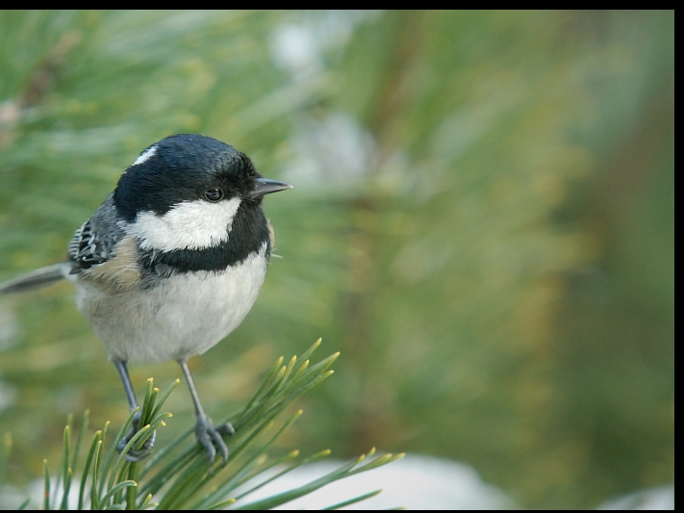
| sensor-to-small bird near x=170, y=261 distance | 22.4 cm |
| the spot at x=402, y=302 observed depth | 33.2 cm |
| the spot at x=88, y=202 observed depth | 25.8 cm |
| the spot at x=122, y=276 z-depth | 23.2 cm |
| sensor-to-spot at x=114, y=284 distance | 23.3 cm |
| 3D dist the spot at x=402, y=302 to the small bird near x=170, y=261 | 12.2 cm |
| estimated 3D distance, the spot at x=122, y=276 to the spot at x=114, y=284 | 0.3 cm |
